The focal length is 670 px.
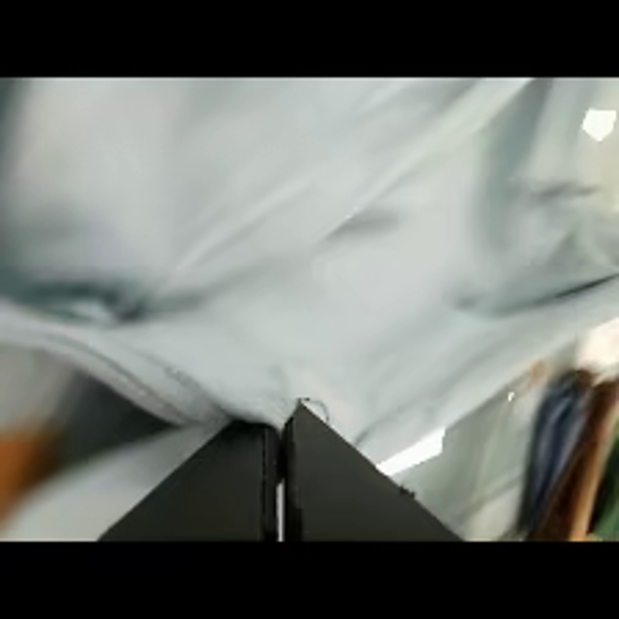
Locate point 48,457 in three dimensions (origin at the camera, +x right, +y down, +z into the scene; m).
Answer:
(-0.092, 0.053, 0.254)

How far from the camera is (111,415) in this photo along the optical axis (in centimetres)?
26.7

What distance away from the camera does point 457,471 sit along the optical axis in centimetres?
60.6

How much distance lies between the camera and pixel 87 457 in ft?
0.870

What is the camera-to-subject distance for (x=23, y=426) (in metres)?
0.242

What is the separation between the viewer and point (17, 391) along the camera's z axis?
9.23 inches

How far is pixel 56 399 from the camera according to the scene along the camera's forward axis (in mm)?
248

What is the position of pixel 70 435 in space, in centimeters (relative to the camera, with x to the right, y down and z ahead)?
(-8.5, 4.5, 25.8)

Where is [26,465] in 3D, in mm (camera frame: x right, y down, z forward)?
(-98, 55, 249)

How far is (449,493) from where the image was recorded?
0.603 m

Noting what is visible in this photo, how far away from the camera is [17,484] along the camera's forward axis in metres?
0.250

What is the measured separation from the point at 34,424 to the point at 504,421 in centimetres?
53.6

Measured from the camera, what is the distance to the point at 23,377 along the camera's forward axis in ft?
0.767
